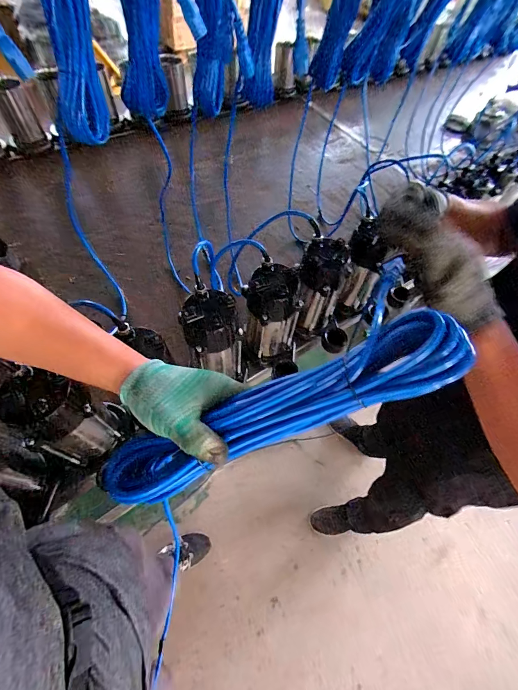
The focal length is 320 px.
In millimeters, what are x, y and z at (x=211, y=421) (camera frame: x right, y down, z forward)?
(-43, 72, 300)

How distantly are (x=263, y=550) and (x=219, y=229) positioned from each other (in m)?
1.18

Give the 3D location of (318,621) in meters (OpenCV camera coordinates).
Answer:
(0.209, 0.959, 1.110)

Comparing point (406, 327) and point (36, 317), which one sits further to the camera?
point (36, 317)

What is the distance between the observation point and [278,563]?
120.0 cm

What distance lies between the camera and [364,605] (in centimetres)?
112.3

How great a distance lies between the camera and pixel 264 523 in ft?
4.15

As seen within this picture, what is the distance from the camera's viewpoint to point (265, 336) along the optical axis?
65.7 centimetres

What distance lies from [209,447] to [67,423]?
0.28 metres

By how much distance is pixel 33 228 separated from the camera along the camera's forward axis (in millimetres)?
921

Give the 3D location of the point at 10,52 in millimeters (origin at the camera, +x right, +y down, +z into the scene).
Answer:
(-242, -288, 320)

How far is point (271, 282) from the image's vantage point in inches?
21.06

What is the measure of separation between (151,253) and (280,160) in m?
0.58

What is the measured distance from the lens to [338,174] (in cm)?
114.9

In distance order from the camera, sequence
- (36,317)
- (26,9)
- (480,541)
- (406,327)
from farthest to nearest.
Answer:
1. (26,9)
2. (480,541)
3. (36,317)
4. (406,327)

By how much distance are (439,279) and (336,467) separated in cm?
118.4

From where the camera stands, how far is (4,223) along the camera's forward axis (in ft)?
3.07

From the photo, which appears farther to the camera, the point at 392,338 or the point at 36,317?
the point at 36,317

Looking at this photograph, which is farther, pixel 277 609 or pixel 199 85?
pixel 277 609

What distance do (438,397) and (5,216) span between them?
1.56m

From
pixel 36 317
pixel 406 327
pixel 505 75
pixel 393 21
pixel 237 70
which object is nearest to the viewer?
pixel 406 327

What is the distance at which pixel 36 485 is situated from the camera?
1.738ft

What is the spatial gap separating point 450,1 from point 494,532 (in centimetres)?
168.4
